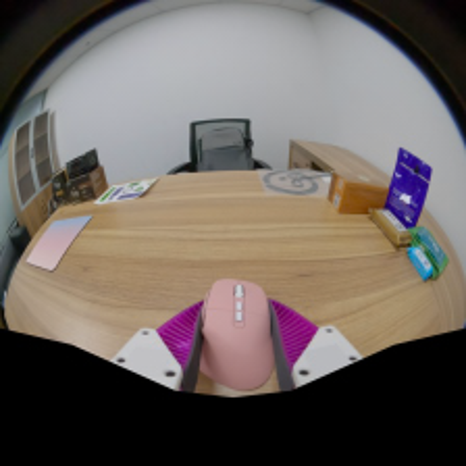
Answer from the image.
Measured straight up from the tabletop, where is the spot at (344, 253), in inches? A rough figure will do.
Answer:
0 inches
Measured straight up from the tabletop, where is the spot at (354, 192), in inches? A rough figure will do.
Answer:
2 inches
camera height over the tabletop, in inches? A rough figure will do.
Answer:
8 inches
